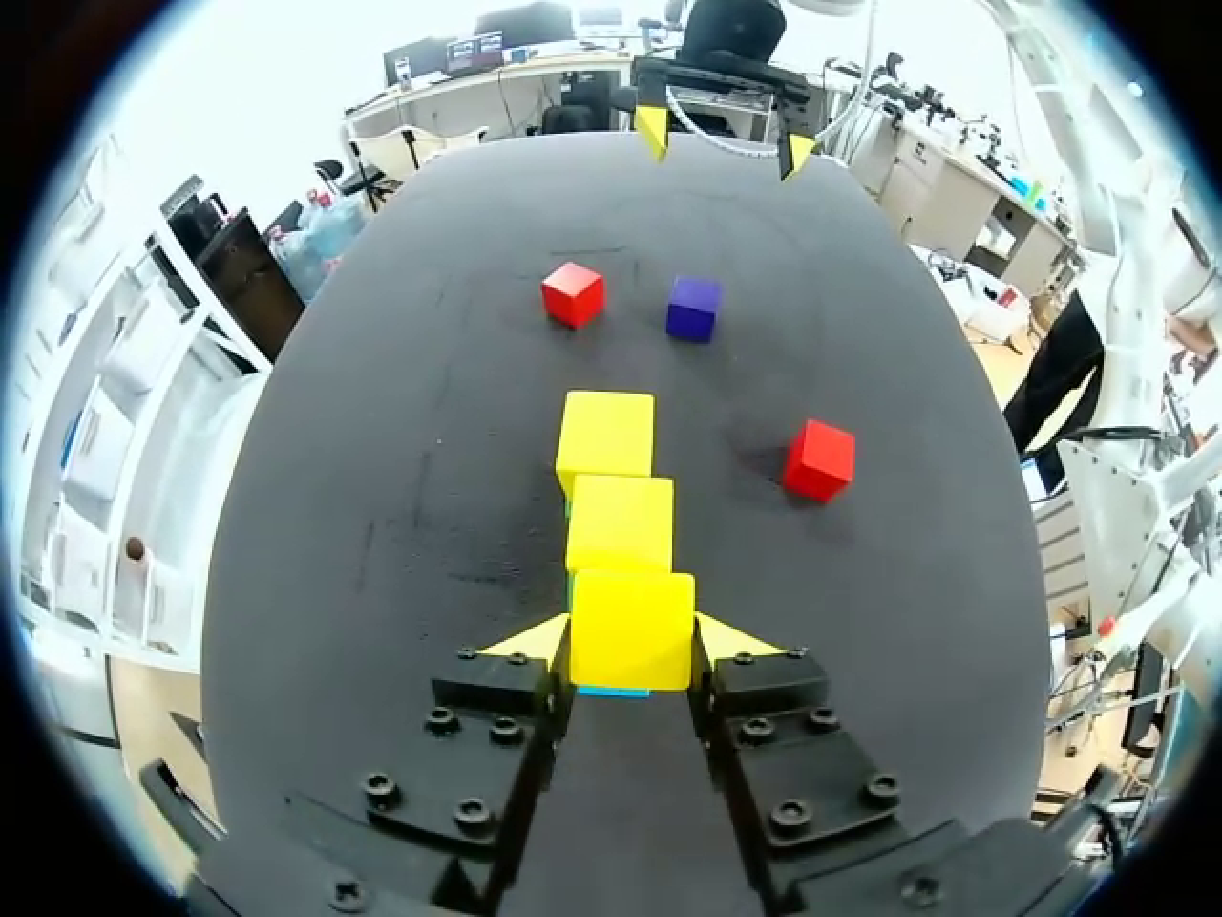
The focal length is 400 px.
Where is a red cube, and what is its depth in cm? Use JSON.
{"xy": [575, 291], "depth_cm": 24.4}
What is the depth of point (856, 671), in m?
0.175
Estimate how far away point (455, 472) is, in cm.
22.1
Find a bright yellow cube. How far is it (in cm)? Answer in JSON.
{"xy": [621, 520], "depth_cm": 11.9}
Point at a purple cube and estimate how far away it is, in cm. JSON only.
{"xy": [694, 297], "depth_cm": 24.4}
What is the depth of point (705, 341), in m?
0.262
